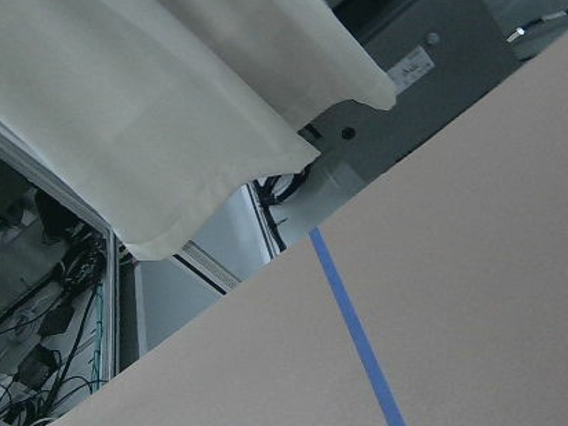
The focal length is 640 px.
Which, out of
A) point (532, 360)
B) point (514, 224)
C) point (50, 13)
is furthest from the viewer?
point (50, 13)

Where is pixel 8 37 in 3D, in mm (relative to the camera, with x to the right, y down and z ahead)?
(-432, -275, 976)

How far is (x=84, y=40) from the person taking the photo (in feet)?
3.300

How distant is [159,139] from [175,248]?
0.213 m

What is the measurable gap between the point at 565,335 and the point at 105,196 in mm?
885

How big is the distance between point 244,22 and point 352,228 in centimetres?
60.2

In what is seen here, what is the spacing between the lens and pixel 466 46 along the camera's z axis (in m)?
1.408

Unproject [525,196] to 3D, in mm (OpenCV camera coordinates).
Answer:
(161, -11, 438)

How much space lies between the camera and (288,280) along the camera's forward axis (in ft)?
1.762

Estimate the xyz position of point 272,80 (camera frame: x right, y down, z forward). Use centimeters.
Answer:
(-2.0, -22.8, 109.6)

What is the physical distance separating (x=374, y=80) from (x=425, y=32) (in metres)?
0.397

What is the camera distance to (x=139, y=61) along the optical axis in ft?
3.372

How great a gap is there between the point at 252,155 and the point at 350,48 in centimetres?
25.7

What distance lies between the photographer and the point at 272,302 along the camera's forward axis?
533 millimetres

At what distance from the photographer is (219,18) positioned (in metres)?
1.020

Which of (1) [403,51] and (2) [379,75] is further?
(1) [403,51]

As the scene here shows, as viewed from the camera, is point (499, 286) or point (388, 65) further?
point (388, 65)

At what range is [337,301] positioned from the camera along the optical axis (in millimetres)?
487

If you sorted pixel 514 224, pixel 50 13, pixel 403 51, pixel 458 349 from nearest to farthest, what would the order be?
pixel 458 349 → pixel 514 224 → pixel 50 13 → pixel 403 51

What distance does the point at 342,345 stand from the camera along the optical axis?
46.0 centimetres

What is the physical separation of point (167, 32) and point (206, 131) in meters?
0.222

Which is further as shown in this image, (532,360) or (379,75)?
(379,75)

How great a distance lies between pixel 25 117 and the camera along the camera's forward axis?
3.311ft
